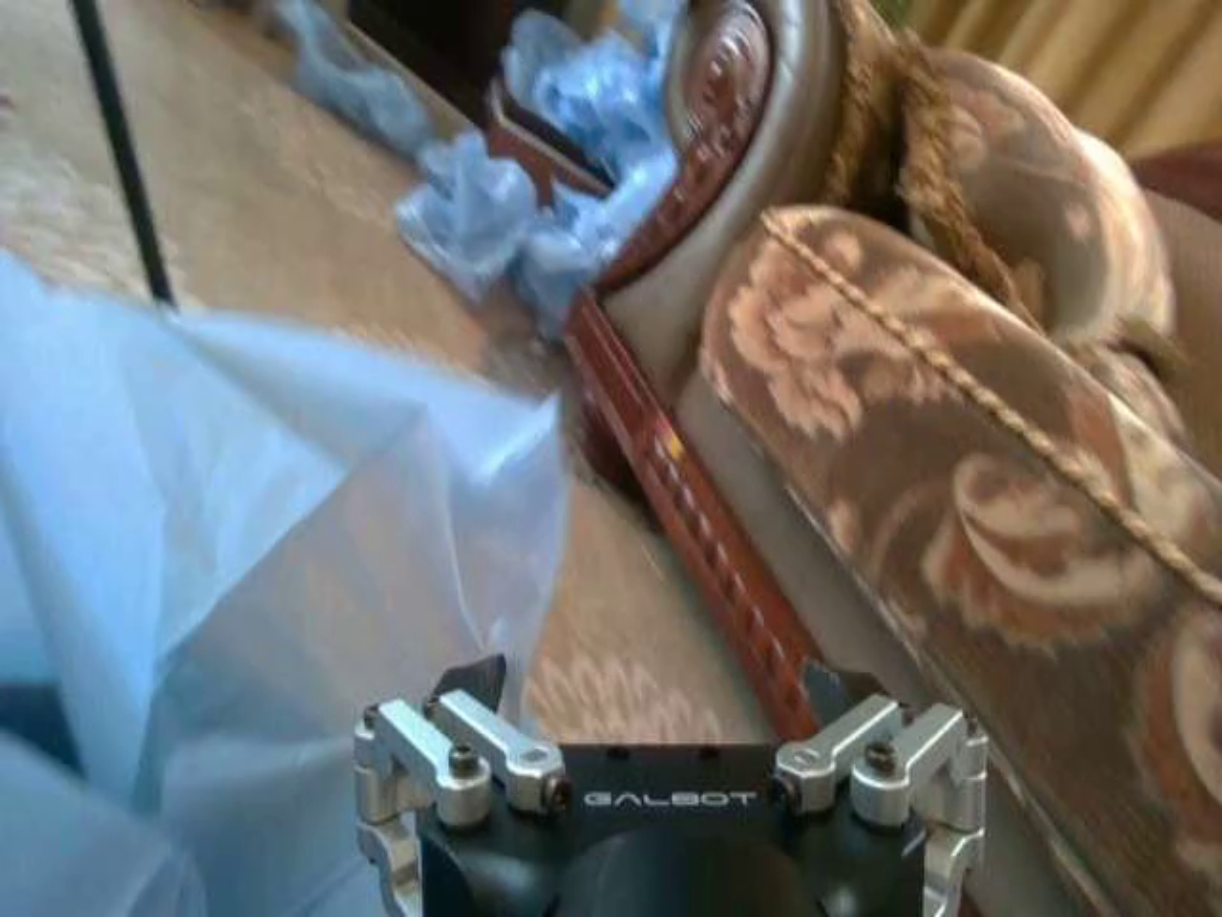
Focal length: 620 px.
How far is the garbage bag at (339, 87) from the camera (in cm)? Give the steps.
Actual size ≈ 13.1 cm
Opposite edges: (323, 106), (365, 59)
Apparent size = √((365 - 323)² + (106 - 59)²) = 63 px
Depth = focal length · actual size / apparent size = 620 · 13.1 / 63 = 128.9 cm
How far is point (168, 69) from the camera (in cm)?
104.6
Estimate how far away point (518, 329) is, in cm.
116.1
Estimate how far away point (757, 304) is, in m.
0.664
